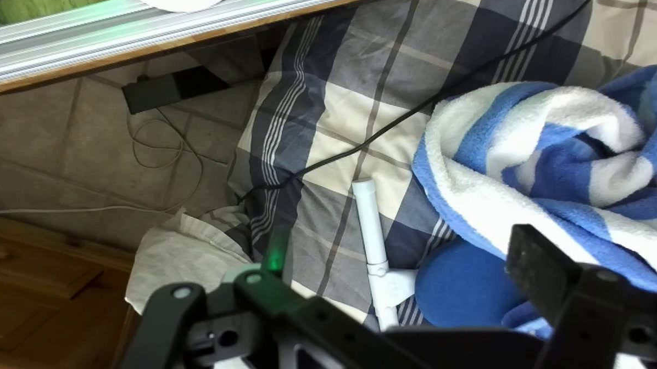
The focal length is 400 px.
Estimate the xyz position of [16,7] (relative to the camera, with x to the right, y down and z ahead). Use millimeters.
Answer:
(-342, -194, 443)

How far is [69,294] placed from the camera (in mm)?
977

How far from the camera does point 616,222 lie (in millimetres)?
423

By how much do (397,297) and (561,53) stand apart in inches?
16.11

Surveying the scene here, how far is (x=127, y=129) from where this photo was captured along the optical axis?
1192 mm

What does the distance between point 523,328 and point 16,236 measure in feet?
4.29

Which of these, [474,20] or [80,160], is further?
[80,160]

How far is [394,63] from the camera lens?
1.819 ft

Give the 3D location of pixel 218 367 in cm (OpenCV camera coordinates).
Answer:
(-15.2, 25.6, 55.5)

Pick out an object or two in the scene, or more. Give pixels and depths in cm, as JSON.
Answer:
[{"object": "towel", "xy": [500, 205], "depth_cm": 44.4}]

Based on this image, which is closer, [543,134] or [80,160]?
[543,134]

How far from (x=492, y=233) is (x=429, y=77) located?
0.23m

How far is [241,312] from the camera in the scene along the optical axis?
111 mm

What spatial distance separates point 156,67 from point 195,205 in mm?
423

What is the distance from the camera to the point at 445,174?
45.5 centimetres

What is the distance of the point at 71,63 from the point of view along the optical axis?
0.47 metres

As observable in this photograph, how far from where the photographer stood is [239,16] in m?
0.47

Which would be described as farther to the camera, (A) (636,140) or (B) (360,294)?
(B) (360,294)
